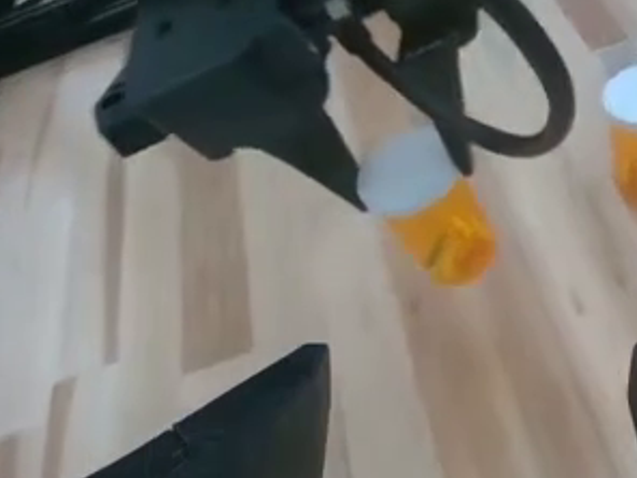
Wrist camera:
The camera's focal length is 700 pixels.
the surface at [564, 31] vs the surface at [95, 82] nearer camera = surface at [564, 31]
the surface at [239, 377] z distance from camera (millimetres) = 408
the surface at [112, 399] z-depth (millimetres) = 433
